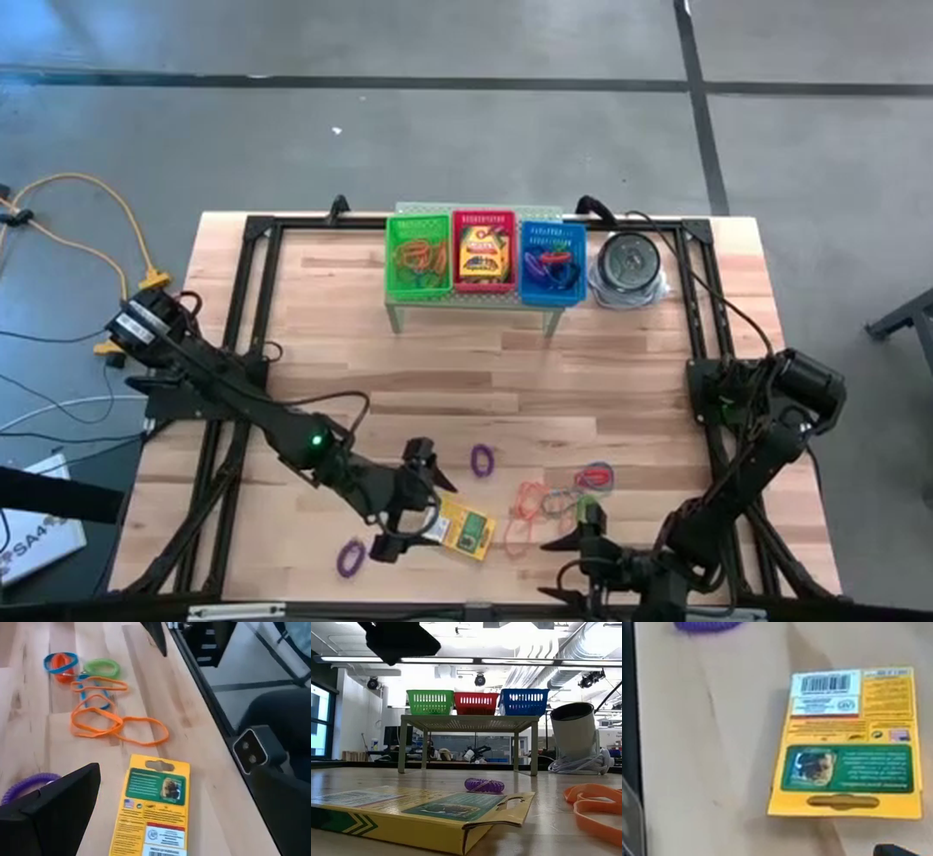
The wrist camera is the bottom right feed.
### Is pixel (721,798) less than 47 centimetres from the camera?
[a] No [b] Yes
[b]

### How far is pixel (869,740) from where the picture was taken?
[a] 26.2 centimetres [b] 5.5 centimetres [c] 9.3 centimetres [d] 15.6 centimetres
[a]

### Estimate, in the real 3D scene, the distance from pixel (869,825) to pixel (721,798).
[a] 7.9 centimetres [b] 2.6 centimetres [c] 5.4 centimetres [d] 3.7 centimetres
[a]

